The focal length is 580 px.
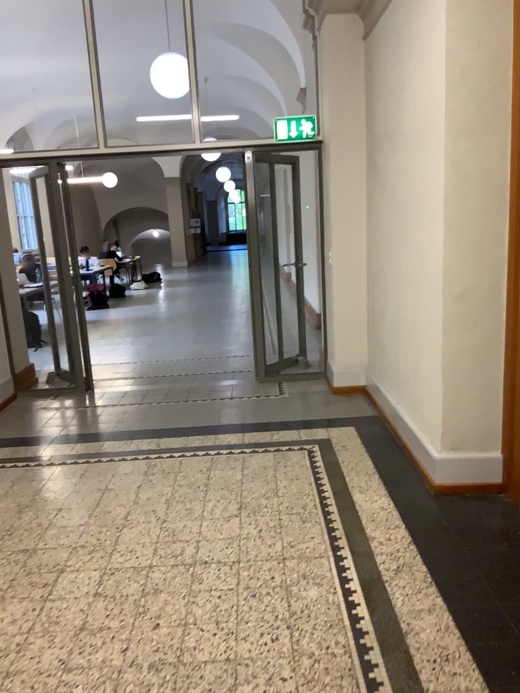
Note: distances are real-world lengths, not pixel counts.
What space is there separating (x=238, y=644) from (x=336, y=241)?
3.42 m

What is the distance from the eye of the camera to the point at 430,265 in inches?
119

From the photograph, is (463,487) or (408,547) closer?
(408,547)

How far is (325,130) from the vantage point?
15.5 feet

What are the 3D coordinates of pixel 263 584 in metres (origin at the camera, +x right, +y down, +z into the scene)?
(0.02, 1.03, 2.43)

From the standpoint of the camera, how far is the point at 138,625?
2223mm

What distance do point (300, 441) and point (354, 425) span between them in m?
0.48

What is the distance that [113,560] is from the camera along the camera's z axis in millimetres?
2668

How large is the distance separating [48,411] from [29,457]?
961mm

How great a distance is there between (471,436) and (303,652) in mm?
1576

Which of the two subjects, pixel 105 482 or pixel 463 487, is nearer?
pixel 463 487

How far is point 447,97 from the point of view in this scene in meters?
2.75

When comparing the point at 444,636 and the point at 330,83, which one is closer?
the point at 444,636

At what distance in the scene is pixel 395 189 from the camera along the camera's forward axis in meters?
3.83

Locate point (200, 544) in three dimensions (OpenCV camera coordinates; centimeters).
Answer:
(-28, 98, 276)

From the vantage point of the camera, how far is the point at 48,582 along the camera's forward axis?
2535 millimetres

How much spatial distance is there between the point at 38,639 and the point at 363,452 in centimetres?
217

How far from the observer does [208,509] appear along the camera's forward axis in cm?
309

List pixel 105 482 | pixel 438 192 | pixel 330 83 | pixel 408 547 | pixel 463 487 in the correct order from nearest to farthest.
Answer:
pixel 408 547, pixel 438 192, pixel 463 487, pixel 105 482, pixel 330 83

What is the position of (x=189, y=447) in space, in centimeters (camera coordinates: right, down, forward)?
(-48, 74, 399)

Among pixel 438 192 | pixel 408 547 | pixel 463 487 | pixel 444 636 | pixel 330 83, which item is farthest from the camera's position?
pixel 330 83

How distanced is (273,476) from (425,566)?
116cm

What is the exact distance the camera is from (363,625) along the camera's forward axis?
2145 millimetres
